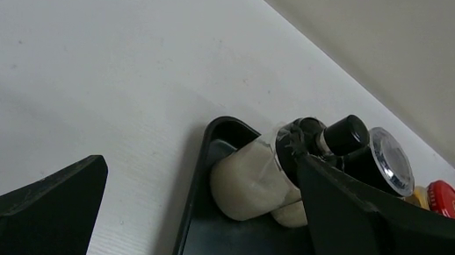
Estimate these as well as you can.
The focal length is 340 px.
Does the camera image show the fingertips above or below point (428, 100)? The fingertips appear below point (428, 100) in the camera image.
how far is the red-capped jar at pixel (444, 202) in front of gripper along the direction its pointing 6.0 centimeters in the pointing direction.
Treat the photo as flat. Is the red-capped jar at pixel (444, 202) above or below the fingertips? In the photo, the red-capped jar at pixel (444, 202) is below the fingertips.
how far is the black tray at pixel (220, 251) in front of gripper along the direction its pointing 2.2 centimeters in the pointing direction.
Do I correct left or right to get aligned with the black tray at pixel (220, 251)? The black tray at pixel (220, 251)? right.
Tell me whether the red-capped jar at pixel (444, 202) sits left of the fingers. no
